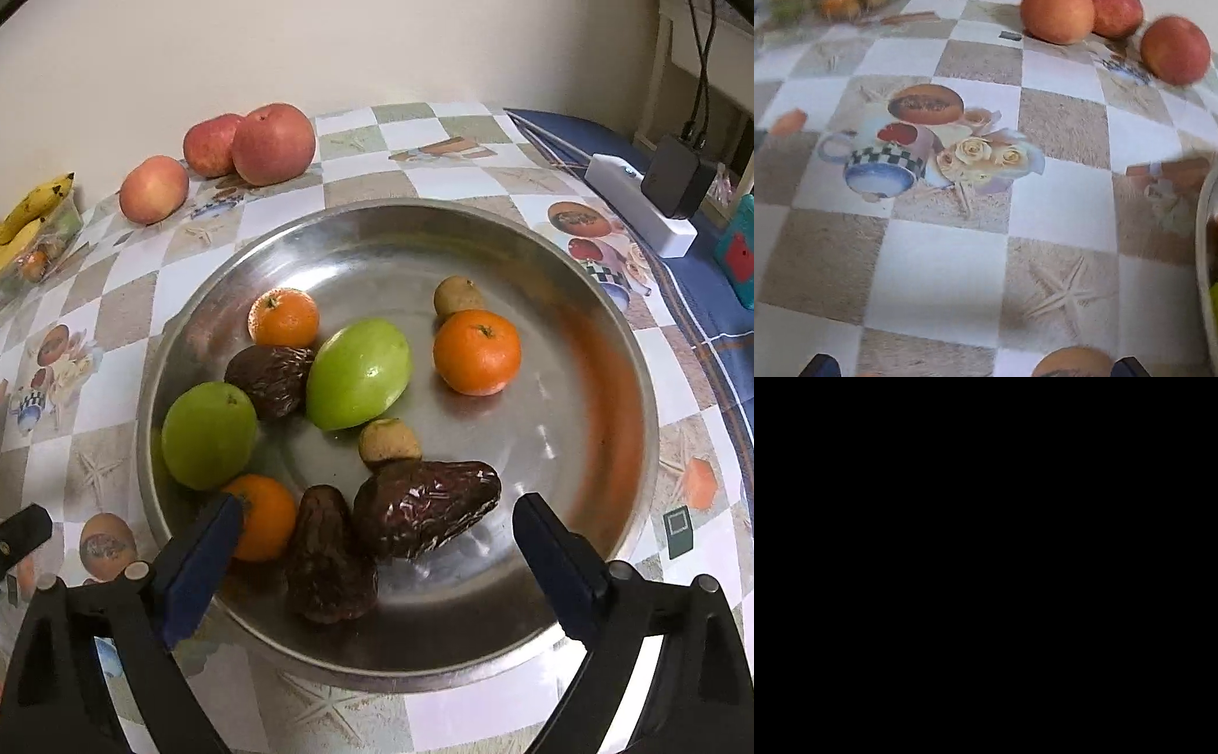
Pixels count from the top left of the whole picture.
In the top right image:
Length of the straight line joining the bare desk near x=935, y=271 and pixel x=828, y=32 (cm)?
27.4 cm
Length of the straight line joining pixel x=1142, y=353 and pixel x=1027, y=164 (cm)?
12.8 cm
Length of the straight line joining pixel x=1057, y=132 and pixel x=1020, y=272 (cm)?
10.4 cm
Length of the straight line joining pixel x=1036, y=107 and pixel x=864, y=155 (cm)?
12.0 cm
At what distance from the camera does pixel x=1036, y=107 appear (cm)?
22.5 cm
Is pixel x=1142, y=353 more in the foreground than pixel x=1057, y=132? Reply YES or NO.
YES
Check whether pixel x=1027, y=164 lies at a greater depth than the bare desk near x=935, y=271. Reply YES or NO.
YES
